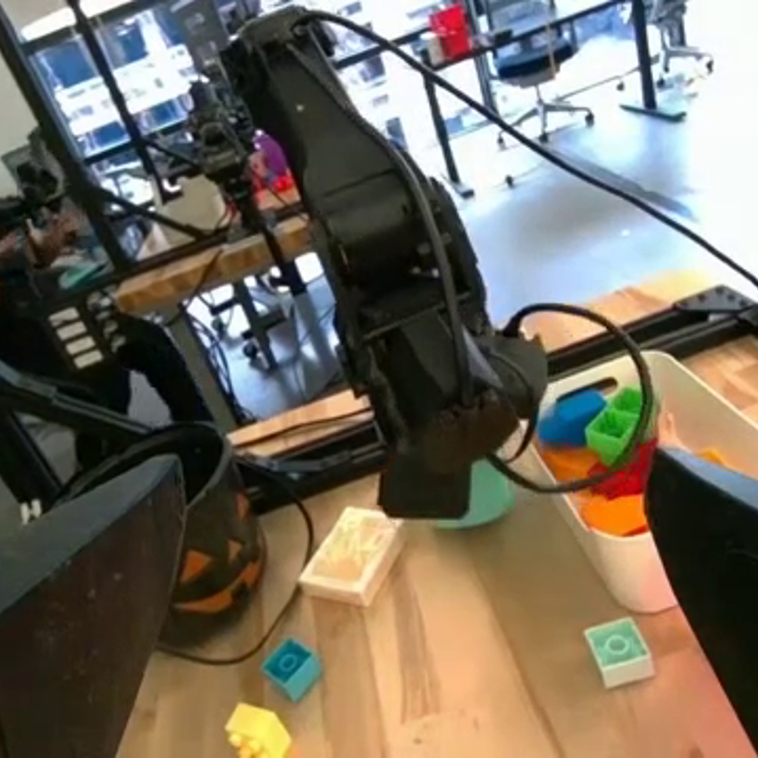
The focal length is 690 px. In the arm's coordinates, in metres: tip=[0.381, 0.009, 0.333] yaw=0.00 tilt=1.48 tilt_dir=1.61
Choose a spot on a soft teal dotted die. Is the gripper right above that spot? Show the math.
Soft teal dotted die: at (620, 651)
Spot straight below the gripper: below the picture
Offset right in the picture ≈ 0.036 m
Offset up in the picture ≈ 0.220 m
Picture right, in the arm's axes = (cos(yaw), sin(yaw)) = (cos(0.00), sin(0.00)) = (1.000, 0.000)
Picture up, in the arm's axes = (-sin(yaw), cos(yaw)) = (0.000, 1.000)
Move = offset right · picture right + offset up · picture up = 0.036 · (1.000, 0.000) + 0.220 · (0.000, 1.000) = (0.036, 0.220) m
Target = tip + move = (0.381, 0.009) + (0.036, 0.220) = (0.417, 0.229) m
Distance to move = √(0.036² + 0.220²) = 0.223 m
Lined up (within 0.02 m)? 0.223 ≥ 0.02, so no
